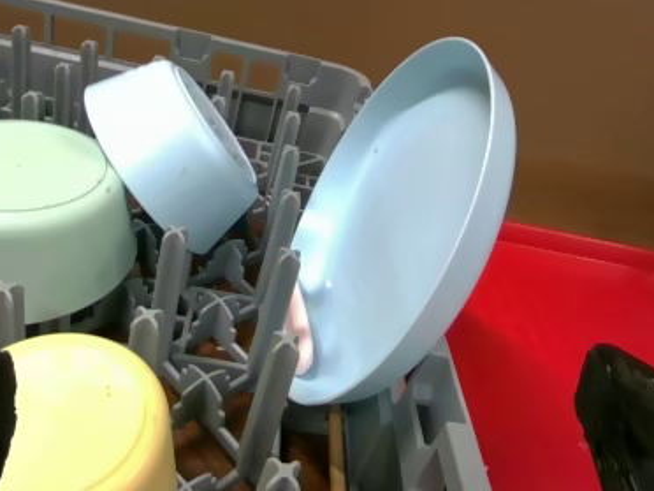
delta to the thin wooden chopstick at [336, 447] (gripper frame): 2 centimeters to the right / 15 centimeters down / 11 centimeters forward
